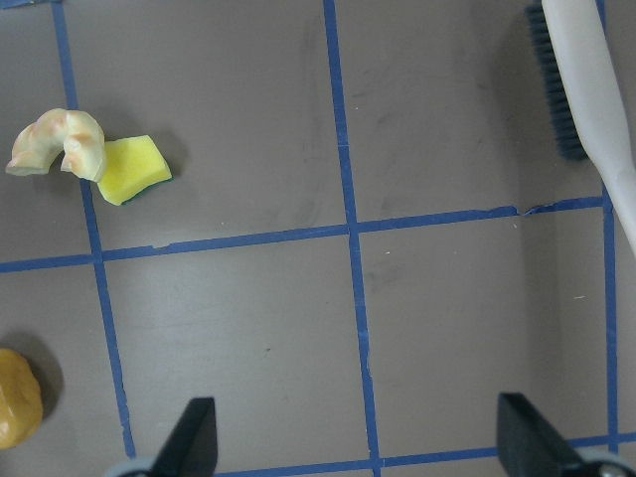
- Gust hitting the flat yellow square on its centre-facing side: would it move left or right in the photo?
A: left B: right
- A
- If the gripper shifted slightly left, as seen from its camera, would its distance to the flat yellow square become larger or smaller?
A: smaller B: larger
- A
